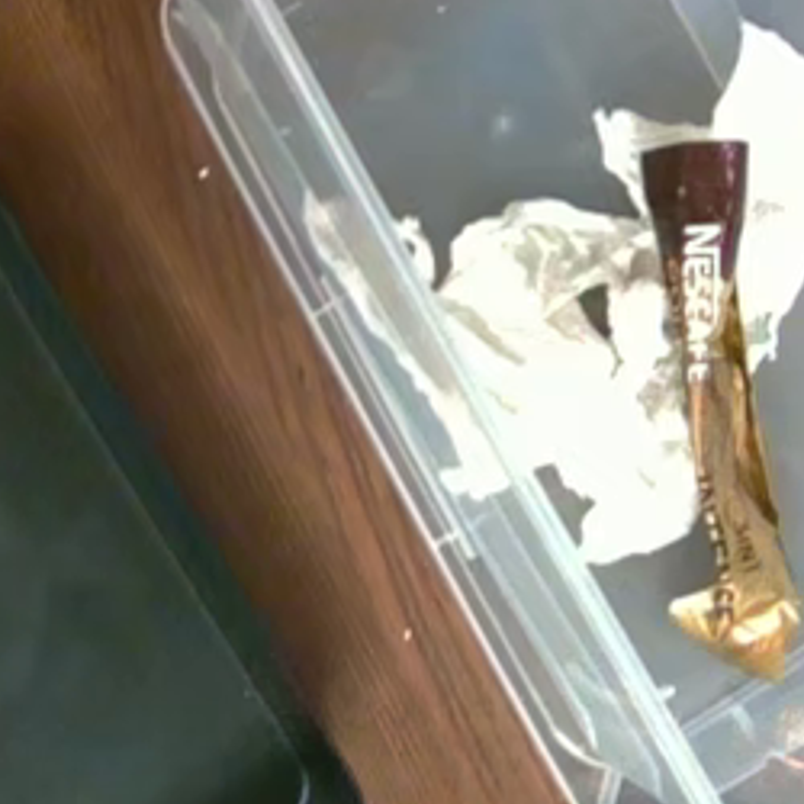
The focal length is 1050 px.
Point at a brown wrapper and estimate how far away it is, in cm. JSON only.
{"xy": [741, 615], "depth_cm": 33.8}
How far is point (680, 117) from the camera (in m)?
0.368
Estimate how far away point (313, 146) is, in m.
0.272
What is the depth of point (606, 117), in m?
0.362
